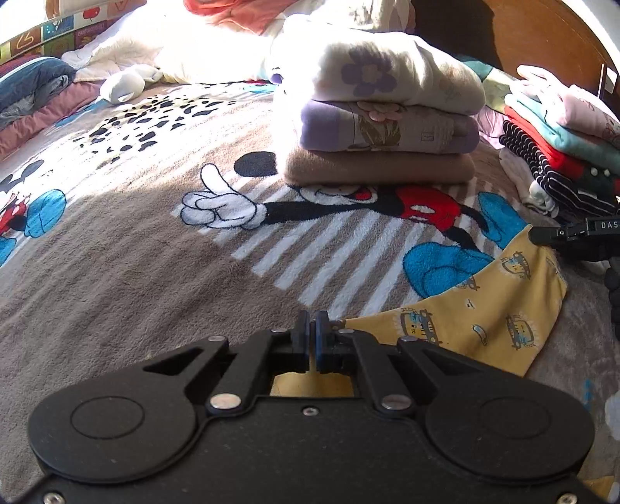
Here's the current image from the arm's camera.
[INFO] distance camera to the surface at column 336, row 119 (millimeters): 243
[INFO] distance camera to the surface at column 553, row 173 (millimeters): 267
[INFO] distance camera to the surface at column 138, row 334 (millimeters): 171
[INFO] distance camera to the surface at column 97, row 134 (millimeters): 408
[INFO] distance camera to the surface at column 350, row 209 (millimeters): 277
